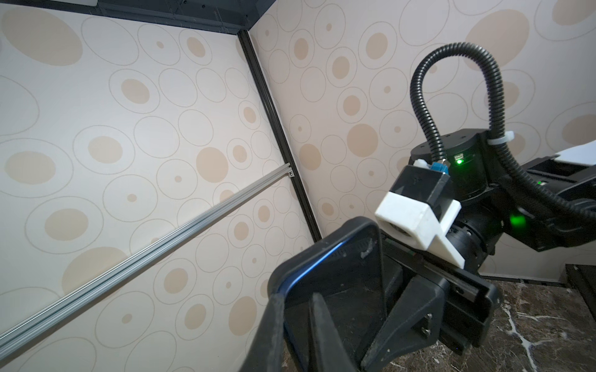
Fingertips to the phone, what's the distance in centimeters? Roughly is fine.
Answer:
about 3 centimeters
